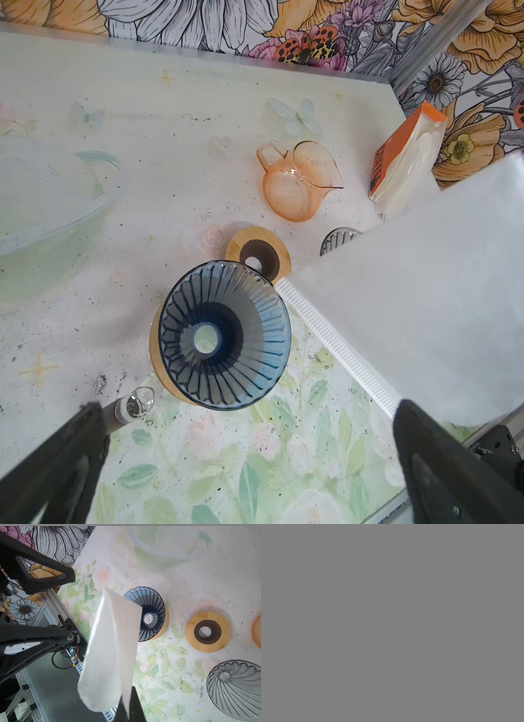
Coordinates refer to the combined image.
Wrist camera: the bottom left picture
1. Report the depth value at the dripper located at (152, 614).
264 mm
2. So how far away from us is pixel (152, 552) in this picture?
386 mm
3. camera distance: pixel (68, 660) less than pixel (126, 568)?
no
4. Tell me the distance from the viewpoint to pixel (53, 542).
481 mm
5. Which is nearer to the camera, would you say: pixel (37, 554) or pixel (44, 588)?
pixel (37, 554)
6. Estimate the distance that separates pixel (68, 660) and the dripper located at (152, 614).
452 mm
